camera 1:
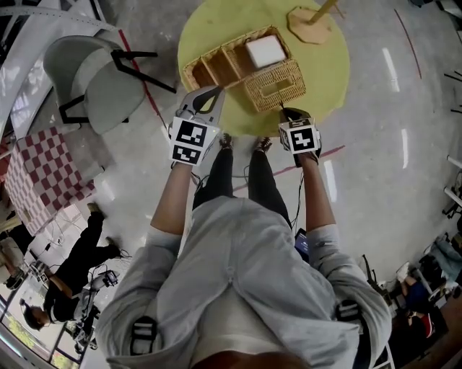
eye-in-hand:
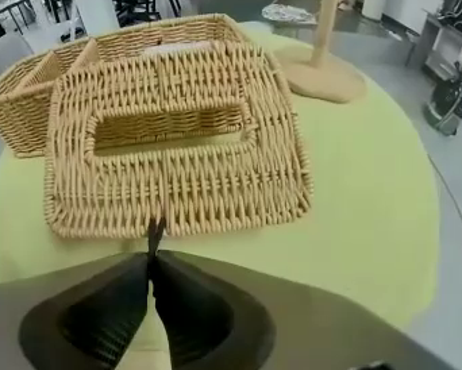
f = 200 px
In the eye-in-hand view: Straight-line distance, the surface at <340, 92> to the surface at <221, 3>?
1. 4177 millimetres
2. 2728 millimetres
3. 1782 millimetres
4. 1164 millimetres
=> 2
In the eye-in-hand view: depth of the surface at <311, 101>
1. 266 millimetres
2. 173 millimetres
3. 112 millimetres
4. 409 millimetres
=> 1
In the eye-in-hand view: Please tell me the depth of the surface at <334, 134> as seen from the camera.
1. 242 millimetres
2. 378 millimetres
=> 1
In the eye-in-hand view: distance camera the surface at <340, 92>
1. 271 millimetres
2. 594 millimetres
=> 1
